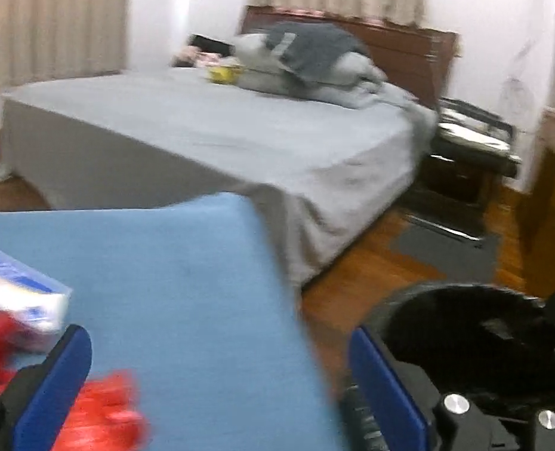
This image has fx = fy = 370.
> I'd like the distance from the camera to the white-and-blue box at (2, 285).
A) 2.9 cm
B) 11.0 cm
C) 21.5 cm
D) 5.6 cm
C
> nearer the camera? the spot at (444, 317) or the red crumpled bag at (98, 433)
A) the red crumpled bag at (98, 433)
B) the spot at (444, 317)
A
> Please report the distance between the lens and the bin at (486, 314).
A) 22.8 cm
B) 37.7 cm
B
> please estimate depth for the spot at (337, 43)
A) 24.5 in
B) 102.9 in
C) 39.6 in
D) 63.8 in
D
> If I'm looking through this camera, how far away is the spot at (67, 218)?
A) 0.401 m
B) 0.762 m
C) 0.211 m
A
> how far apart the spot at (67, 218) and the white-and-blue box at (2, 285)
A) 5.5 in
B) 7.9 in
B
